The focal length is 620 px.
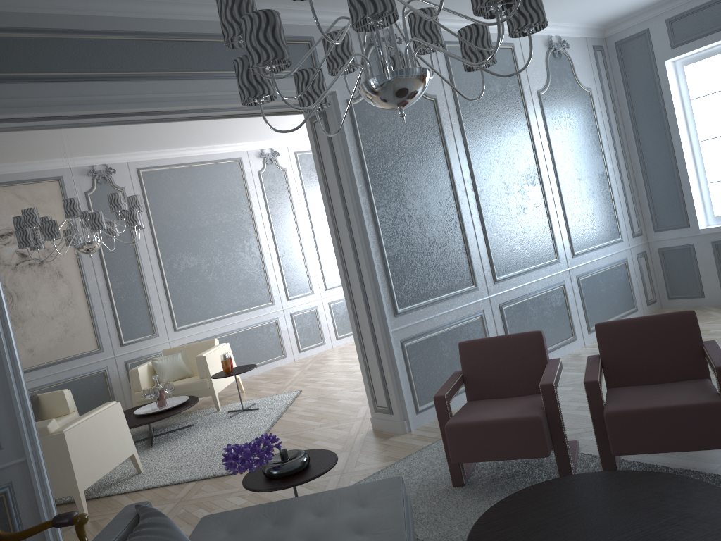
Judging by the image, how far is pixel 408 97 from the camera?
1.93 m

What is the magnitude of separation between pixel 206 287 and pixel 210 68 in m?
4.04

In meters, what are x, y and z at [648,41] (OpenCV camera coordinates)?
(2.62, -1.98, 5.67)

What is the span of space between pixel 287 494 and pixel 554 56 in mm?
4230

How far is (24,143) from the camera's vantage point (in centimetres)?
545

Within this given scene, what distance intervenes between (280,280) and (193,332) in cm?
128

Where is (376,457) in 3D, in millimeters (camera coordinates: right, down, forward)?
(94, 1173, 3702)

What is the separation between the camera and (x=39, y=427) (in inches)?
148

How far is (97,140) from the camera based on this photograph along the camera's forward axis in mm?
5911

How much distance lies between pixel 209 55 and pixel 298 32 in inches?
25.7

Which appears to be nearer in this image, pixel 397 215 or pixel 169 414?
pixel 397 215

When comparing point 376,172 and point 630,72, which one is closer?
point 376,172

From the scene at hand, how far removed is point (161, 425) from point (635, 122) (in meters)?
5.27

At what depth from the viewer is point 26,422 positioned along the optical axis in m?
2.76

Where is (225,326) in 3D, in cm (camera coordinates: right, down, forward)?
(-156, 78, 725)

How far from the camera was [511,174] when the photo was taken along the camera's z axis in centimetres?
493

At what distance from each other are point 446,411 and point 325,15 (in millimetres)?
2556

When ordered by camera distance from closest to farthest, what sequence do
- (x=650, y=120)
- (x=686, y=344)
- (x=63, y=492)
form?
(x=686, y=344), (x=63, y=492), (x=650, y=120)

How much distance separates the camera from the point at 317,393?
5.71m

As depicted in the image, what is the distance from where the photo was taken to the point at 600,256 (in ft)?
18.2

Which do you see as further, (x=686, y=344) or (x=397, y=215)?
(x=397, y=215)

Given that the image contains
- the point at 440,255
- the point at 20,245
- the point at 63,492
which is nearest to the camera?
the point at 63,492

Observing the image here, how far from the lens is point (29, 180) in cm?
617
